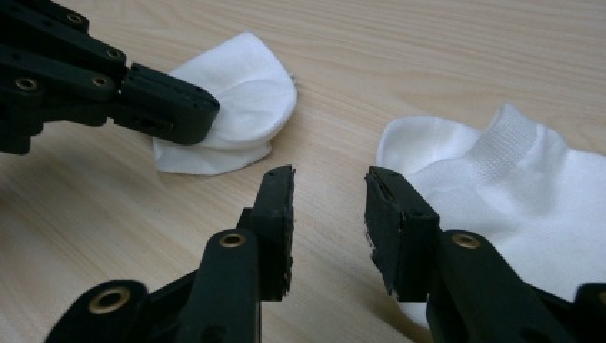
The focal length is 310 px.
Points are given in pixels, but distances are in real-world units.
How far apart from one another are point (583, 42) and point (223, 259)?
247 mm

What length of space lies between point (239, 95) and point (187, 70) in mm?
40

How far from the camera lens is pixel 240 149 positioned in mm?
156

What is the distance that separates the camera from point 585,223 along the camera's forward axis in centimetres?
11.1

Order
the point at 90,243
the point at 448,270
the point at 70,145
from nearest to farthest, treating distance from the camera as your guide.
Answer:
1. the point at 448,270
2. the point at 90,243
3. the point at 70,145

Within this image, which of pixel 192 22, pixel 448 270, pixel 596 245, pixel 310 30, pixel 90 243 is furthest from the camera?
pixel 192 22

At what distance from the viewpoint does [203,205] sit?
155 mm

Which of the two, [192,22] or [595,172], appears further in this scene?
[192,22]

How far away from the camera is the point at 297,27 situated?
0.770 ft

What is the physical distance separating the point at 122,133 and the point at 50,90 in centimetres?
8.5

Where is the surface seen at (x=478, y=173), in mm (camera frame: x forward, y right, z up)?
(124, 70, -1)

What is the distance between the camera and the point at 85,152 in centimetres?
18.6

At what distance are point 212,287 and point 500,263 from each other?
5.5 cm

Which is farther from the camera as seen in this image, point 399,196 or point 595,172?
point 595,172

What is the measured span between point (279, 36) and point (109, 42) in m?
0.146

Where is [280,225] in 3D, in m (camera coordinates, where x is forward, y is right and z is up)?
(0.072, -0.005, -0.012)

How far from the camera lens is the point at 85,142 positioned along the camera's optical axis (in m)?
0.191

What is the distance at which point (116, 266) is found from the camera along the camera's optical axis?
0.142 metres

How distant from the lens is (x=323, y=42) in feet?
0.722

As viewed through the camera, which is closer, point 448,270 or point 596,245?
point 448,270

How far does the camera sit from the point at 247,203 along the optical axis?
0.501 ft

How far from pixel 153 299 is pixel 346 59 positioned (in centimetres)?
18.6

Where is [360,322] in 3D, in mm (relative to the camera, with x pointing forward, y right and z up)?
(117, 22, -57)
